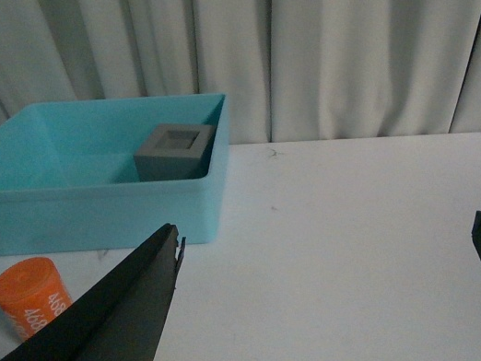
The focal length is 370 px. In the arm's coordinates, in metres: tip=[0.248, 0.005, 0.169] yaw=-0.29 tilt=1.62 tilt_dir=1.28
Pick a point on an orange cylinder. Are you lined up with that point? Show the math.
Orange cylinder: pixel (29, 292)
Going straight down, the gripper lands: below the picture
Error right in the picture ≈ -0.223 m
Error up in the picture ≈ 0.130 m
Picture right, in the arm's axes = (cos(yaw), sin(yaw)) = (cos(-0.29), sin(-0.29)) = (0.958, -0.286)
Picture up, in the arm's axes = (-sin(yaw), cos(yaw)) = (0.286, 0.958)
Move = error right × picture right + error up × picture up = -0.223 × (0.958, -0.286) + 0.130 × (0.286, 0.958) = (-0.176, 0.188) m
New position = tip + move = (0.248, 0.005) + (-0.176, 0.188) = (0.072, 0.193) m
Length of the move = √((-0.176)² + 0.188²) = 0.258 m
Lined up (within 0.02 m)? 0.258 ≥ 0.02, so no
